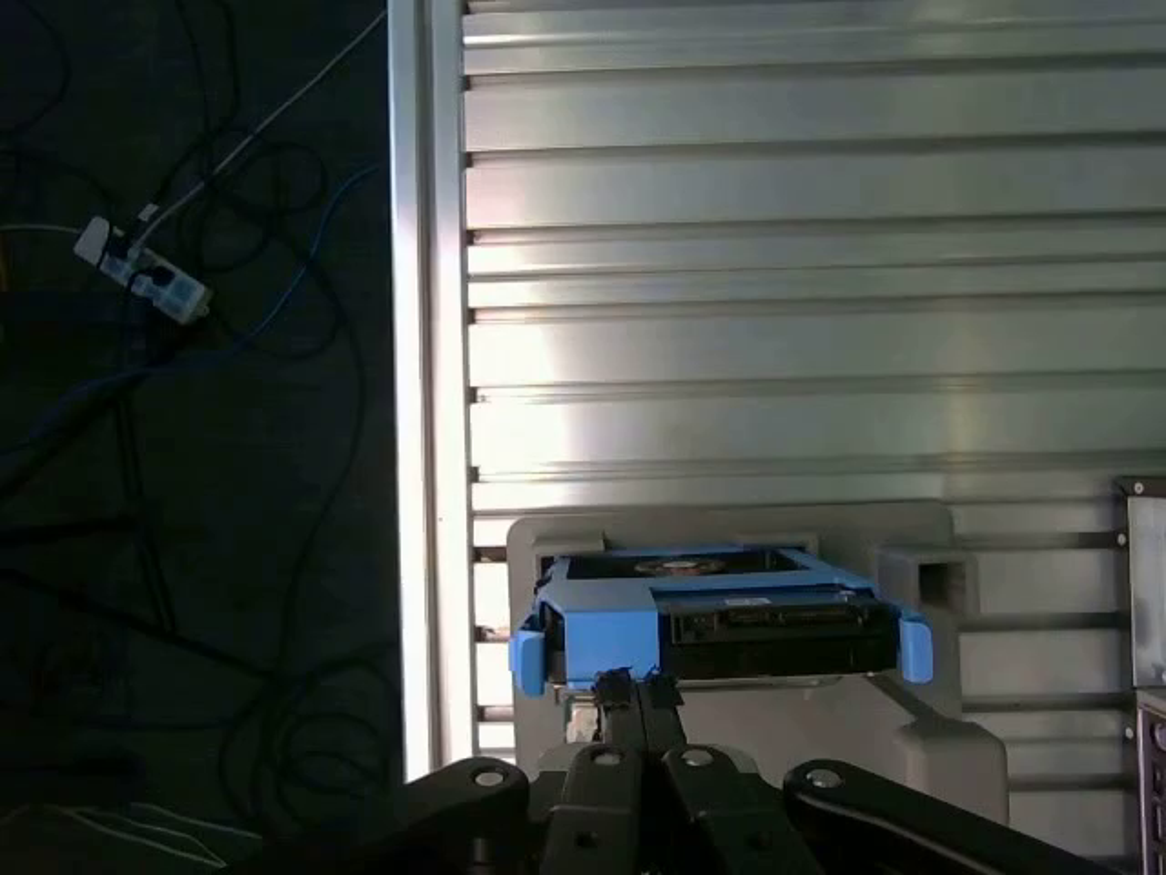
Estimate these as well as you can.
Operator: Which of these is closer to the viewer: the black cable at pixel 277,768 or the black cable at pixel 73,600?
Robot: The black cable at pixel 73,600.
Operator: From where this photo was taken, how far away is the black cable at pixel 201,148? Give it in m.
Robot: About 1.195 meters.
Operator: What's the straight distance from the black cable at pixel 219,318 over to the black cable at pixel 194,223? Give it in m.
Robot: About 0.166 meters.
